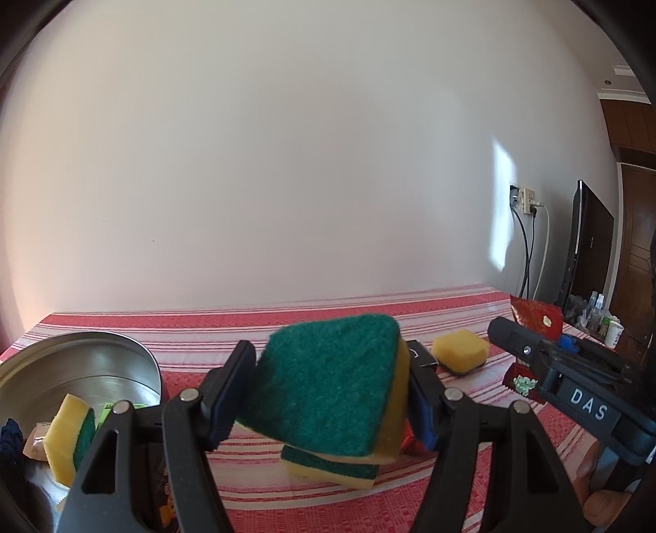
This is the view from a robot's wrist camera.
Operator: Report the depth value at the spot at (213, 104).
Robot: 31.3 cm
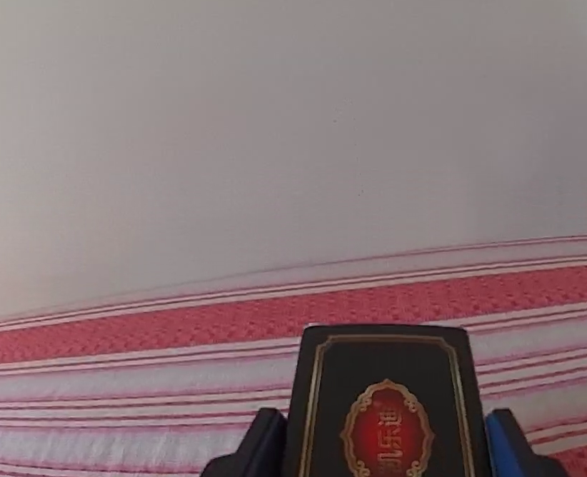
Operator: Report the depth value at the spot at (381, 265).
Robot: 32.9 cm
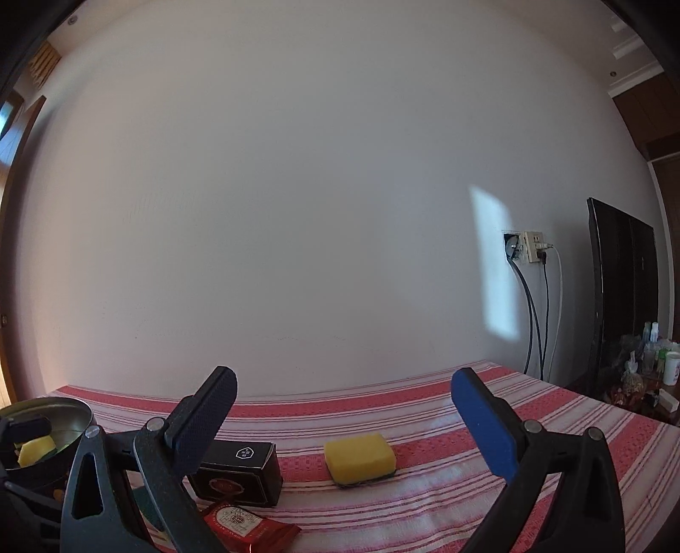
Operator: Report the depth value at the spot at (379, 307).
Robot: 48.1 cm
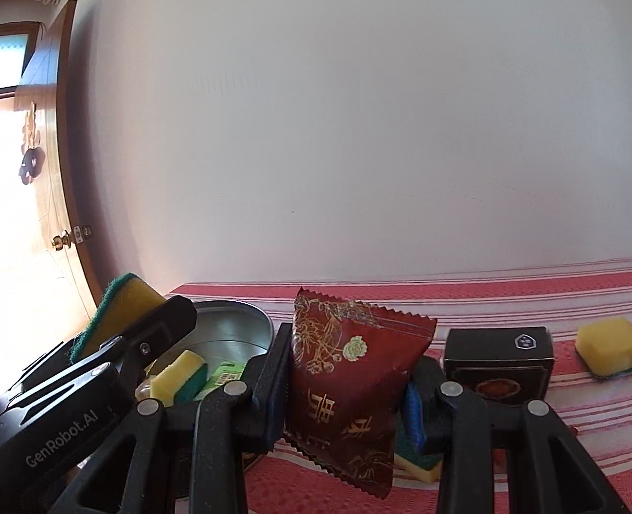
Operator: Report the depth value at the spot at (504, 356).
Robot: 16.5 cm
